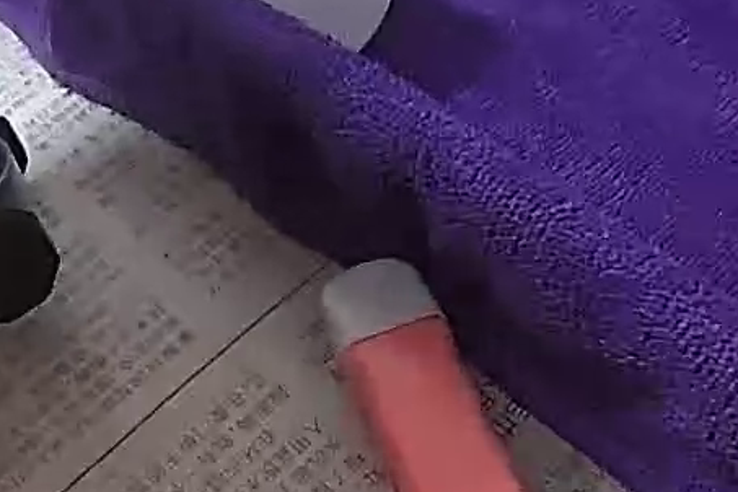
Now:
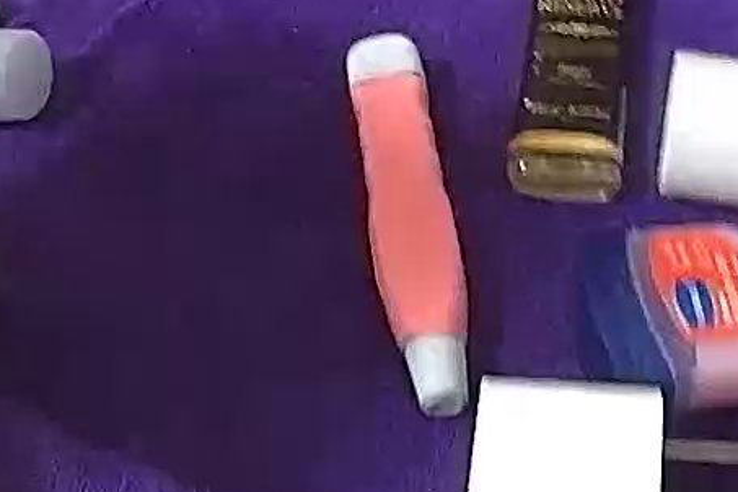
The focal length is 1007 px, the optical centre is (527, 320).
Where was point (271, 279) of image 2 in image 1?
[705, 126]
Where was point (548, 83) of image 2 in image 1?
out of view
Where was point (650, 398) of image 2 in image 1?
out of view
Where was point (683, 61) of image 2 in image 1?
out of view
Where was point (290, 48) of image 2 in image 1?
out of view
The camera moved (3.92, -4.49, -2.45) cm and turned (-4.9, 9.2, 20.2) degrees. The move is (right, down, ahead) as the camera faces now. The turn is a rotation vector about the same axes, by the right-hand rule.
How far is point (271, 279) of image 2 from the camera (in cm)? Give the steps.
In image 1: (705, 126)
Lens distortion: small
With the camera's turn undone = (705, 126) rotated by (4.9, -9.2, -20.2) degrees = (453, 17)
Shift in y = 17 − 279 = -262 px
Pixels from centre = 17 − 320 = -303 px
Depth = (focal length × move down − pixels from centre × move ahead) / shift = (1007 × (-4.49) − (-303) × (-2.45)) / (-262) = (-4521.43 − 742.35) / (-262) = -5263.78 / (-262) = 20.1 cm
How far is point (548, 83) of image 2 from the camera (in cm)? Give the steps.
In image 1: out of view, so can't triangulate
Depth ≈ 20.9 cm
